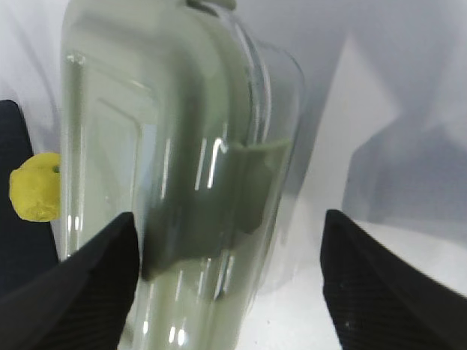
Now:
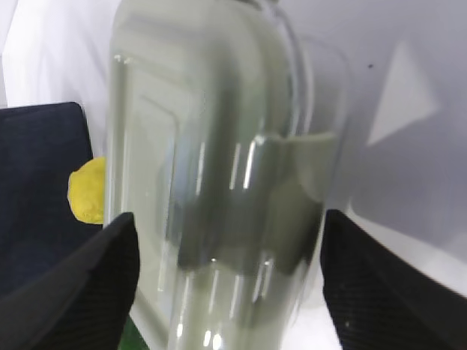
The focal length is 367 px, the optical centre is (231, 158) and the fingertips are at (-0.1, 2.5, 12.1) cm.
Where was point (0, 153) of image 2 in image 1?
out of view
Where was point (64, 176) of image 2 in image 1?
[3, 176]
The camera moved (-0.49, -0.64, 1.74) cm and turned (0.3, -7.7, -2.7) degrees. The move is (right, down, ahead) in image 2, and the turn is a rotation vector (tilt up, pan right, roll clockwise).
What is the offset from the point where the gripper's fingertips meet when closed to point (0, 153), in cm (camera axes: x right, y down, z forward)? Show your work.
In image 1: out of view, so can't triangulate
Depth by eye ~ 30.7 cm
Right of the camera ~ -19.1 cm
Down from the camera ~ -0.5 cm
Offset = (right, down, depth) - fingertips = (-19.1, -0.5, 30.7) - (-0.1, 2.5, 12.1) = (-19.0, -3.0, 18.6) cm
Would the fingertips close on that exact spot? no
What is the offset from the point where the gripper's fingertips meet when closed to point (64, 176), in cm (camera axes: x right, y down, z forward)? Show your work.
In image 1: (3, 176)
Lens distortion: small
With the camera's turn undone = (3, 176) rotated by (-0.3, 7.7, 2.7) degrees = (66, 168)
Disparity in y = 168 - 176 = -8 px, too small to triangulate
Depth by eye ~ 33.9 cm
Right of the camera = (x - centre x) * depth / focal length = (64 - 231) * 33.9 / 367 = -15.4 cm
Down from the camera = (y - centre y) * depth / focal length = (176 - 158) * 33.9 / 367 = 1.7 cm
Offset = (right, down, depth) - fingertips = (-15.4, 1.7, 33.9) - (-0.1, 2.5, 12.1) = (-15.3, -0.8, 21.8) cm
Would the fingertips close on that exact spot? no
